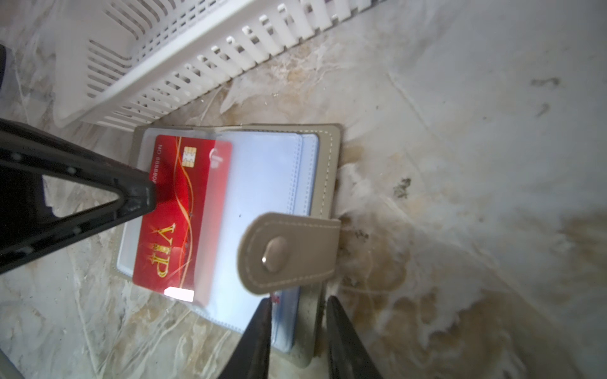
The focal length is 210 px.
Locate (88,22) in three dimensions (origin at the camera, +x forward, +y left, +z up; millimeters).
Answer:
(164, 163, 120)

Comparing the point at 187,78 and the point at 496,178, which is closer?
the point at 496,178

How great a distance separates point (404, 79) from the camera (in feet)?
0.311

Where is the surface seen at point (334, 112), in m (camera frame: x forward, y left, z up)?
(0.106, -0.018, 0.035)

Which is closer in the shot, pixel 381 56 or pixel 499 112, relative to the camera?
pixel 499 112

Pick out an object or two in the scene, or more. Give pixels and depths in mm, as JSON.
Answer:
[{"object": "red VIP credit card", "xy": [183, 213], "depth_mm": 125}, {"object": "grey card holder", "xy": [325, 170], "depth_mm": 103}]

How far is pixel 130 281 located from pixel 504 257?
0.220 m

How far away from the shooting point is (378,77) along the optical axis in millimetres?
100

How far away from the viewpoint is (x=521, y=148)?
0.076m

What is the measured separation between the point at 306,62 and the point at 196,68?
0.195 ft

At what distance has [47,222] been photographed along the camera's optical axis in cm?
9.6

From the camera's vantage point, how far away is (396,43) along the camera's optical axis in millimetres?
98

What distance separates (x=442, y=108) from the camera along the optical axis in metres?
0.088

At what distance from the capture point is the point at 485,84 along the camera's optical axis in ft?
0.271

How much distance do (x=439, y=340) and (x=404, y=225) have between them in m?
0.041

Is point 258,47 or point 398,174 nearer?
point 398,174

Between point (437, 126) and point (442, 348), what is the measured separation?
80 mm

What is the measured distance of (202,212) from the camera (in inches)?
4.75
